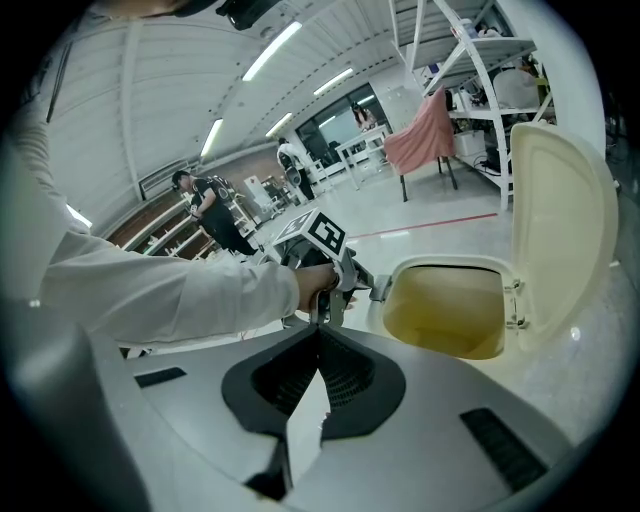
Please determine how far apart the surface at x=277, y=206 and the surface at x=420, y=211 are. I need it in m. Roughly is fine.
roughly 4.2 m

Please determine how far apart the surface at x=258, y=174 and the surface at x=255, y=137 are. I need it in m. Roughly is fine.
roughly 1.3 m

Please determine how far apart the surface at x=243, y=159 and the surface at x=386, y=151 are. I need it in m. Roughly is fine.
roughly 4.7 m

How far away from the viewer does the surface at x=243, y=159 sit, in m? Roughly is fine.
roughly 4.0 m

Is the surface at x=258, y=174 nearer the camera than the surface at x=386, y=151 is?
no

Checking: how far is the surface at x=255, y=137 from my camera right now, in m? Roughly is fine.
roughly 4.0 m

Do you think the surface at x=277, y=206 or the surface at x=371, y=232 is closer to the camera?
the surface at x=371, y=232

